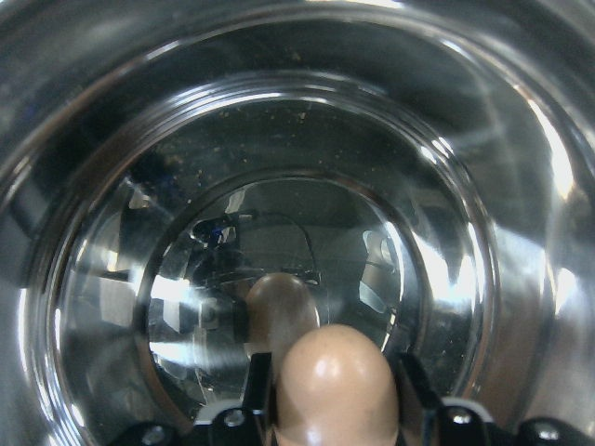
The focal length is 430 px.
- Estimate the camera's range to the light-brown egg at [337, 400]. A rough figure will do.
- Roughly 5 inches from the viewpoint.
